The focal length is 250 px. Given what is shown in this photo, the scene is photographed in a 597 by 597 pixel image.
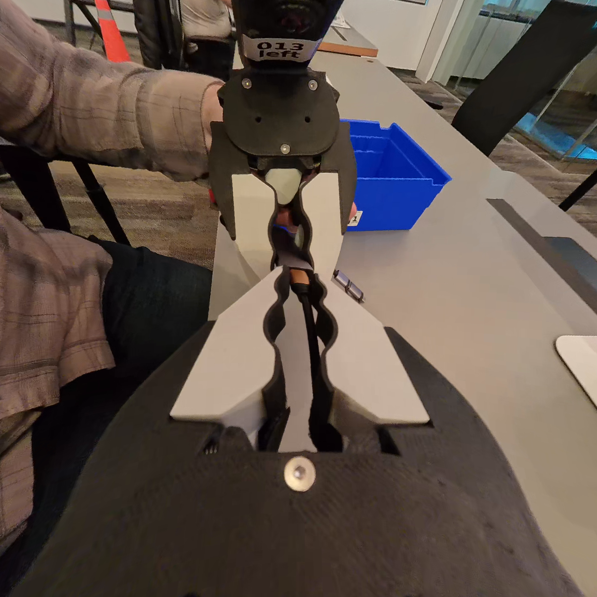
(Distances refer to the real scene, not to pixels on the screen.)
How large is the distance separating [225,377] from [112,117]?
0.335 meters

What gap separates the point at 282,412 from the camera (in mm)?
248

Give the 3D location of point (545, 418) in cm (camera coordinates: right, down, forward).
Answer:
(27.4, 13.3, 28.2)

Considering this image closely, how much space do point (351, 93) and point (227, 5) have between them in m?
1.265

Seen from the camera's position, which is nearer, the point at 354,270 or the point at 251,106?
the point at 251,106

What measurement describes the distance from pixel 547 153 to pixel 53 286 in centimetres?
423.8

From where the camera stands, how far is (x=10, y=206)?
1.318 meters

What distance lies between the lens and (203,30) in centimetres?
153.4

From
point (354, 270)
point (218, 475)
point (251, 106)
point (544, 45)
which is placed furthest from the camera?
point (544, 45)

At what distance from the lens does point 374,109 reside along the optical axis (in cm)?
87.2

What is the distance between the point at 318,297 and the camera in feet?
0.389

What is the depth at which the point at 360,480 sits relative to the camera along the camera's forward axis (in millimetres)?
49

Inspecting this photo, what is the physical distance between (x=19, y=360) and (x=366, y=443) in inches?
10.92

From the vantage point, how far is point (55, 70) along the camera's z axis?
263 mm

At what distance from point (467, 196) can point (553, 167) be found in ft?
10.431

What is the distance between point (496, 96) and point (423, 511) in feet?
4.819

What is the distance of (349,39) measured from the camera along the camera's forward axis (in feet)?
4.794

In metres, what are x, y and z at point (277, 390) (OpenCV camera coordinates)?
(-0.006, 0.027, 0.075)

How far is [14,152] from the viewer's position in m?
0.353

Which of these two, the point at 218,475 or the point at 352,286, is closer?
the point at 218,475

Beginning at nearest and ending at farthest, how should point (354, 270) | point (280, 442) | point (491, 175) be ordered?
point (280, 442) → point (354, 270) → point (491, 175)

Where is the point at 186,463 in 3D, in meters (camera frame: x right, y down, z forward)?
(-0.022, 0.033, 0.051)

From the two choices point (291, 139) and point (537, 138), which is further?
point (537, 138)
